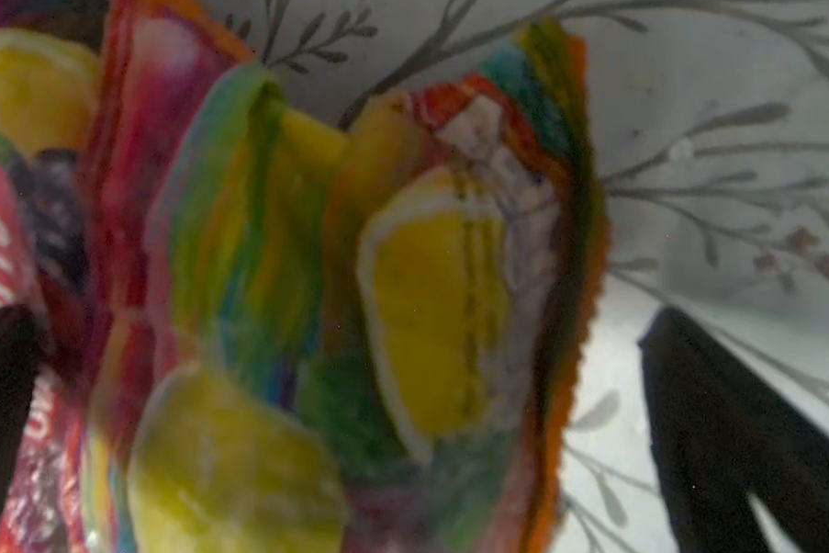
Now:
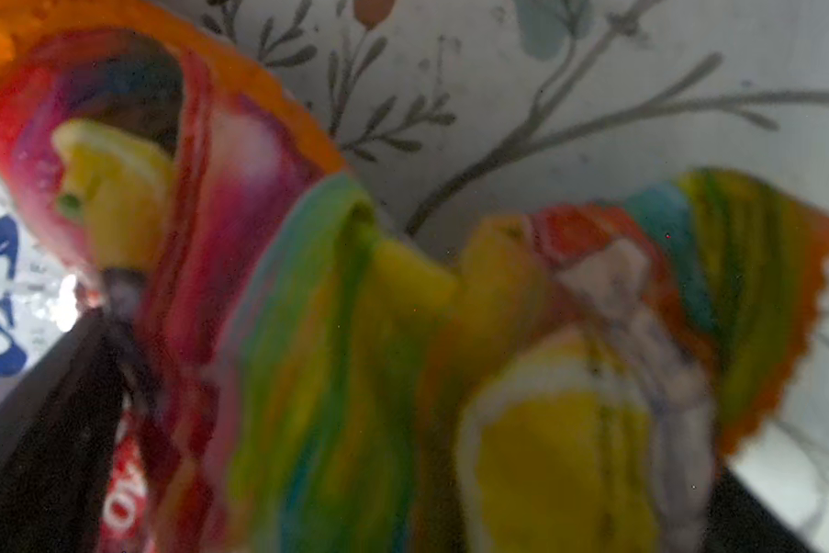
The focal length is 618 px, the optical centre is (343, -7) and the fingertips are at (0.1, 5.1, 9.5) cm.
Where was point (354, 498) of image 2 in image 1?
[274, 307]
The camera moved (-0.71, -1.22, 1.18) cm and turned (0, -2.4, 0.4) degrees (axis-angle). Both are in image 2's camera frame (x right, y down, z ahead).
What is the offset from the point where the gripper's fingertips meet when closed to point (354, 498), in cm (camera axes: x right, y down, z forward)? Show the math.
Match in image 1: (274, 307)
Lens distortion: small
Corrected for the turn = (274, 307) rotated by (0, 2.4, -0.4) degrees = (302, 306)
Parallax in y = 306 - 498 = -192 px
Pixels from centre = 306 - (-7) = 313 px
Depth = (focal length * move down - pixels from centre * move ahead) / parallax = (618 * (-1.22) - 313 * 1.18) / (-192) = (-753.96 - 369.34) / (-192) = -1123.3 / (-192) = 5.9 cm
Right of the camera ≈ 0.1 cm
Down from the camera ≈ 4.6 cm
Offset = (right, down, depth) - fingertips = (0.1, 4.6, 5.9) - (0.1, 5.1, 9.5) = (0.0, -0.5, -3.6) cm
Would the fingertips close on that exact spot? no
